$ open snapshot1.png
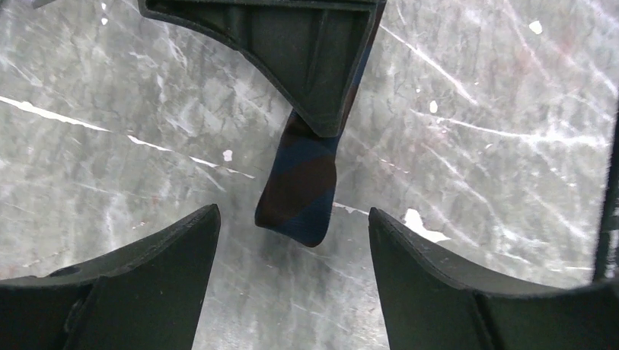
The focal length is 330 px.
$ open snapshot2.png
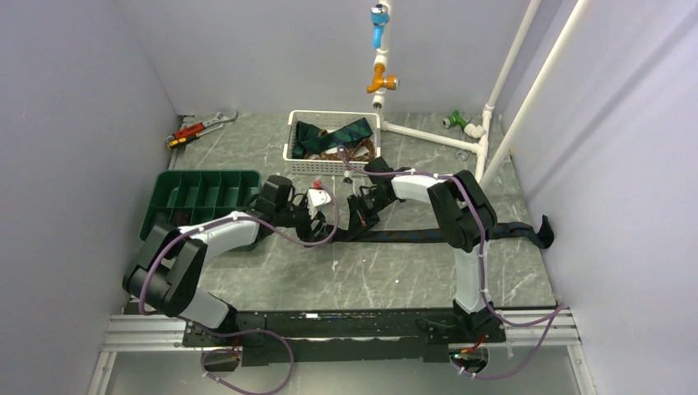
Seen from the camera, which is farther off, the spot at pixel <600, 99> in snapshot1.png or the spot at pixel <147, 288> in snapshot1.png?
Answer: the spot at pixel <600, 99> in snapshot1.png
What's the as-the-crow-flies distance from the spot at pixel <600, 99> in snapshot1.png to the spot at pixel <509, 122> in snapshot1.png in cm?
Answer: 7.6 cm
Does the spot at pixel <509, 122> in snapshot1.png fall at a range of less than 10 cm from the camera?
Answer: no
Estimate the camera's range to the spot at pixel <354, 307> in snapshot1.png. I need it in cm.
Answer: 20.2 cm
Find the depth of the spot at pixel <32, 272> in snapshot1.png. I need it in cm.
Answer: 18.7 cm
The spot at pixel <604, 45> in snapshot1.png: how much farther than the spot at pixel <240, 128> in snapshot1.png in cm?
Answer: 3.7 cm
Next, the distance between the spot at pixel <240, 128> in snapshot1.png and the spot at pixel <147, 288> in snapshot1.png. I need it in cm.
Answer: 14.3 cm
